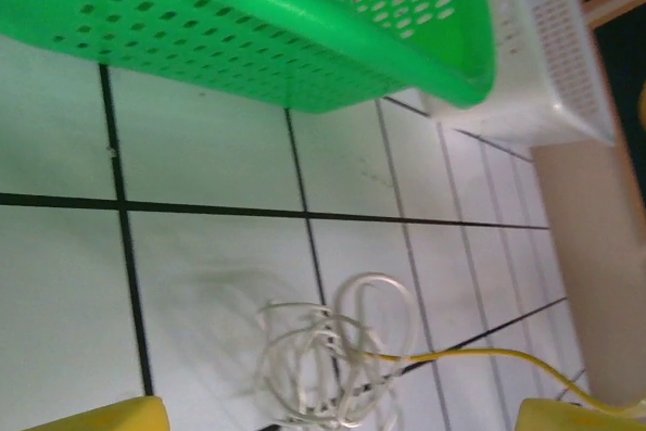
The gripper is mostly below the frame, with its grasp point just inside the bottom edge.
Figure out whether the green basket at pixel (304,54) lies left or right of the hand.
[1] left
[2] right
Answer: 1
Determine how far the end effector tips are from the white basket at pixel (547,98).
[1] 15.7 cm
[2] 29.2 cm
Answer: 2
Guess how far the green basket at pixel (304,54) is from the lens.
[1] 16.2 cm
[2] 23.9 cm
[3] 35.4 cm
[4] 10.9 cm
Answer: 1
